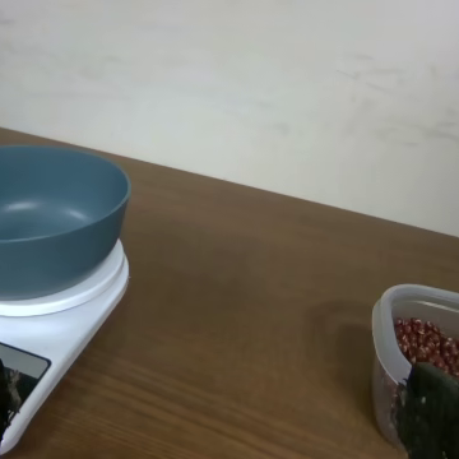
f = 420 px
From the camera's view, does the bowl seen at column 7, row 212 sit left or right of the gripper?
left
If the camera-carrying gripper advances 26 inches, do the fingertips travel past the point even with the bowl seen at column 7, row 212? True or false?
true
